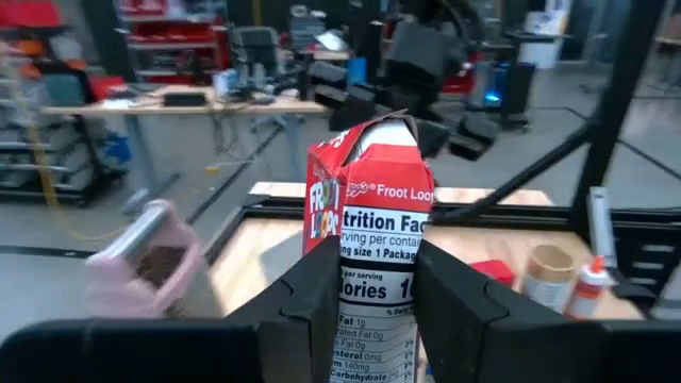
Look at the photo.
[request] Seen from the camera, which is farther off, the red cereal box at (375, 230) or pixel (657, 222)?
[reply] pixel (657, 222)
